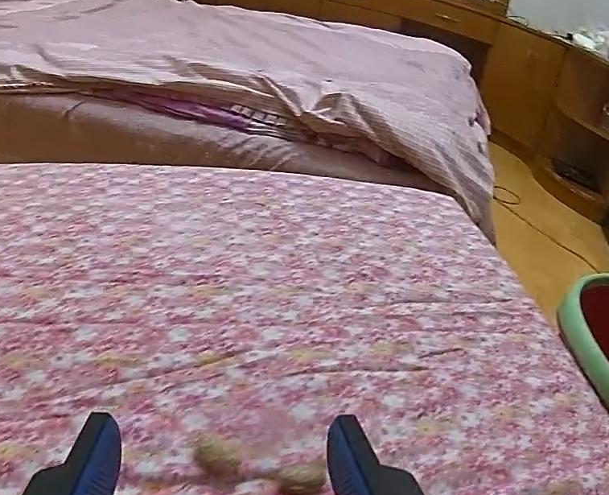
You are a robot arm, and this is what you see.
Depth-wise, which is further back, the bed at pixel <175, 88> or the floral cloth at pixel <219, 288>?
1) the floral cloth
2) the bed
2) the bed
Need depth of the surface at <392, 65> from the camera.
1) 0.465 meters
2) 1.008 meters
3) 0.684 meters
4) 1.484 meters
4) 1.484 meters
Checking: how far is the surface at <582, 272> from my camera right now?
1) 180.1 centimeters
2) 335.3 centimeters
1) 180.1 centimeters
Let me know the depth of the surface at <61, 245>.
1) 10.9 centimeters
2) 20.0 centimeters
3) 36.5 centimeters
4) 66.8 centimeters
3) 36.5 centimeters
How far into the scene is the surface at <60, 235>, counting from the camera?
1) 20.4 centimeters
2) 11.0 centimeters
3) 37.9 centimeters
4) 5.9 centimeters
3) 37.9 centimeters
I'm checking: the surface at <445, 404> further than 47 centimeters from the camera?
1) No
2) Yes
1) No
